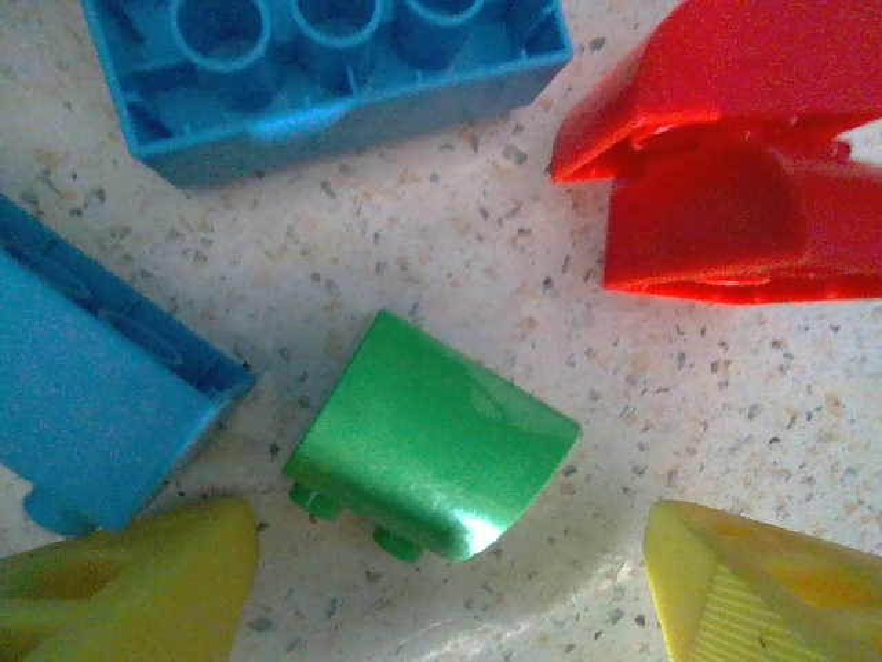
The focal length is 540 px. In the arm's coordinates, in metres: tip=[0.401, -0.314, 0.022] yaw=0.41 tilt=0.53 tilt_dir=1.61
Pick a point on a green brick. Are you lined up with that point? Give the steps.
Green brick: at (430, 454)
Spot straight below the gripper: (448, 527)
Offset right in the image ~ -0.006 m
Offset up in the image ~ 0.018 m
Image right, in the arm's axes = (cos(yaw), sin(yaw)) = (cos(0.41), sin(0.41)) = (0.917, 0.399)
Image up, in the arm's axes = (-sin(yaw), cos(yaw)) = (-0.399, 0.917)
Move = offset right * image right + offset up * image up = -0.006 * (0.917, 0.399) + 0.018 * (-0.399, 0.917) = (-0.013, 0.014) m
Goal = tip + move = (0.401, -0.314) + (-0.013, 0.014) = (0.388, -0.300) m
Length of the move = sqrt((-0.013)**2 + 0.014**2) = 0.019 m
Lined up (within 0.02 m)? 0.019 < 0.02, so yes
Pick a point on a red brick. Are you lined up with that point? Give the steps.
Red brick: at (729, 179)
Spot straight below the gripper: (448, 527)
Offset right in the image ~ 0.034 m
Offset up in the image ~ 0.055 m
Image right, in the arm's axes = (cos(yaw), sin(yaw)) = (cos(0.41), sin(0.41)) = (0.917, 0.399)
Image up, in the arm's axes = (-sin(yaw), cos(yaw)) = (-0.399, 0.917)
Move = offset right * image right + offset up * image up = 0.034 * (0.917, 0.399) + 0.055 * (-0.399, 0.917) = (0.009, 0.064) m
Goal = tip + move = (0.401, -0.314) + (0.009, 0.064) = (0.410, -0.250) m
Length of the move = sqrt(0.009**2 + 0.064**2) = 0.065 m
Lined up (within 0.02 m)? 0.065 >= 0.02, so no
